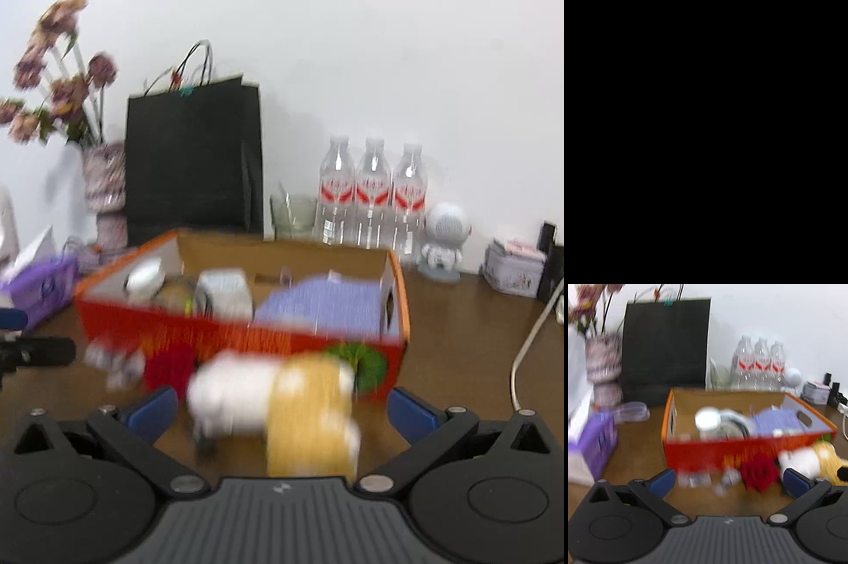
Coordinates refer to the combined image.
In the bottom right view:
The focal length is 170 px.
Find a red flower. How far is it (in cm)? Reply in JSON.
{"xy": [758, 476], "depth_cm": 24.1}
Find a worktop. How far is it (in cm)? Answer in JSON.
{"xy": [639, 439], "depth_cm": 33.0}
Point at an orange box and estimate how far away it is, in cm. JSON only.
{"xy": [749, 450], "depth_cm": 25.8}
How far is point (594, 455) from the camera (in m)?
0.21
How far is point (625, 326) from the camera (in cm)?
34.3
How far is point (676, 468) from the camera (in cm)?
24.3
